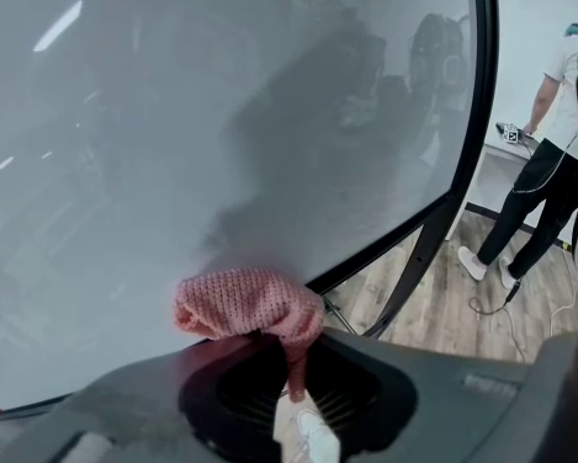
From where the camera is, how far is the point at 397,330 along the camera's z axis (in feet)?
2.541

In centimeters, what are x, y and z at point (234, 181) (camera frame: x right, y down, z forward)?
(-2.0, -1.9, 6.6)

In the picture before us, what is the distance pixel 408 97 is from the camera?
0.083 m

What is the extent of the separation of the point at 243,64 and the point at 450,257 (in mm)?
1430

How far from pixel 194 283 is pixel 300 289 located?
0.057 meters

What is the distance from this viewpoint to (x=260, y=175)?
0.070 meters

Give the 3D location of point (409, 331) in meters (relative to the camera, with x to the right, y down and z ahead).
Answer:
(0.594, 0.492, 0.757)

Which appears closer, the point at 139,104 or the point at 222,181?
the point at 139,104

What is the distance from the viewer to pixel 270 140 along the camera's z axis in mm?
64

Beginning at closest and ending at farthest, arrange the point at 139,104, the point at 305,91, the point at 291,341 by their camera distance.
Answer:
1. the point at 139,104
2. the point at 305,91
3. the point at 291,341

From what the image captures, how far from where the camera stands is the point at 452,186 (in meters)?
0.172

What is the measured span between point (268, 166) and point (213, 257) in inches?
1.92

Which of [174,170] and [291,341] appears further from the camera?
[291,341]

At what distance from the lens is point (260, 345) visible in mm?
79

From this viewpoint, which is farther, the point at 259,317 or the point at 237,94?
the point at 259,317

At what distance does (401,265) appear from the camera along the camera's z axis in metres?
1.044

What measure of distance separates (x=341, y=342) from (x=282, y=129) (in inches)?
3.71

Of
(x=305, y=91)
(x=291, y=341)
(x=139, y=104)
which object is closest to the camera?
(x=139, y=104)

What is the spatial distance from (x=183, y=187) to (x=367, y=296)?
42.28 inches

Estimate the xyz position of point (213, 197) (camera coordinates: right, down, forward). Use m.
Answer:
(-0.028, -0.013, 0.065)

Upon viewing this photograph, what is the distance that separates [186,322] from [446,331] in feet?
3.764

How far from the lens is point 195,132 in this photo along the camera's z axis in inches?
1.99

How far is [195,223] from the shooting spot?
6.7 centimetres
